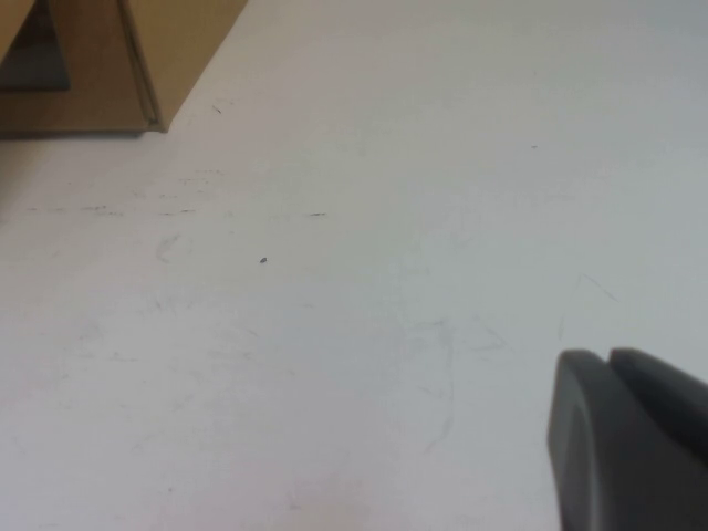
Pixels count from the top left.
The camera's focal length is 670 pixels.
**Question:** what is distance between the spot at pixel (523, 159) and the spot at pixel (486, 163)
(in cm) Tell me briefly.
**Answer:** About 2.3 centimetres, straight-line.

**Question:** The spot at pixel (268, 133): less than 70 centimetres from camera?
**Answer:** Yes

**Question:** distance from the spot at pixel (186, 315) to the spot at pixel (415, 214) in cm? Tell me briefly.
**Answer:** Somewhere around 14.0 centimetres.

**Question:** Estimate the camera's range to the spot at pixel (186, 315). (in cm) Tell me briefly.
**Answer:** 33.0 centimetres, roughly.

**Question:** Please report the distance between the lens and the spot at pixel (501, 344). (in cm) Tell me briefly.
**Answer:** Roughly 29.9 centimetres from the viewpoint.

**Question:** distance from the spot at pixel (268, 133) to the spot at pixel (501, 344) in cm? Tell me briefly.
**Answer:** It's about 24.5 centimetres.

**Question:** How far is the spot at pixel (415, 214) from me, looking through this camera in cm? Tell me briefly.
**Answer:** 37.9 centimetres.

